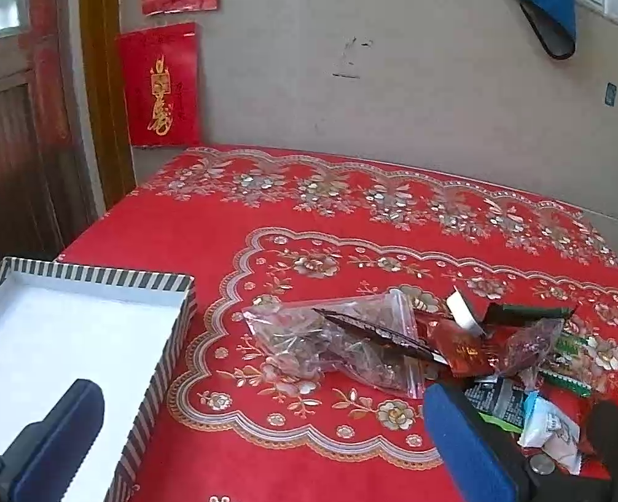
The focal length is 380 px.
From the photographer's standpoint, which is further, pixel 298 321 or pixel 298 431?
pixel 298 321

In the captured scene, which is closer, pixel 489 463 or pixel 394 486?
pixel 489 463

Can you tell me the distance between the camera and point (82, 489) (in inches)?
6.83

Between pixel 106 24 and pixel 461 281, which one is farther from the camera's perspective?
pixel 106 24

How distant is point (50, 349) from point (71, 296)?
0.07 metres

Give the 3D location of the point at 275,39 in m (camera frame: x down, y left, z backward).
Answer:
(-0.393, 0.051, -0.620)

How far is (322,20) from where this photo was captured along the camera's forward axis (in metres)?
0.59

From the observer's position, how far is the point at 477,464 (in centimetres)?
7.4

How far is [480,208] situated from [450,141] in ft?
0.55

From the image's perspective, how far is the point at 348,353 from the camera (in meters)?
0.28

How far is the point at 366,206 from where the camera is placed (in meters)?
0.54

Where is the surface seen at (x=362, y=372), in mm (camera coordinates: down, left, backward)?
(91, -42, -276)

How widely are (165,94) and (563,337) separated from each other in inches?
30.31

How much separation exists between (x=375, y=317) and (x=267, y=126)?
1.706 ft

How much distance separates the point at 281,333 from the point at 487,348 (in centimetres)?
19.1

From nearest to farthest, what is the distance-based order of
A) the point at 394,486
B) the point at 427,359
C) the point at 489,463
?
the point at 489,463
the point at 394,486
the point at 427,359

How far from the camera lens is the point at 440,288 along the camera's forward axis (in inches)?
15.65

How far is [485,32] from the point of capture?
21.96 inches

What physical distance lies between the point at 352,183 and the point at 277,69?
10.40 inches

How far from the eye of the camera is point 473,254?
46.4 cm

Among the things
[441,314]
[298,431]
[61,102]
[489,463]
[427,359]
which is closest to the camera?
[489,463]

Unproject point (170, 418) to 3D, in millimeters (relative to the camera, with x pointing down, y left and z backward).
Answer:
(119, 96, -236)

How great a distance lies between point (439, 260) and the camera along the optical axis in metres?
0.44
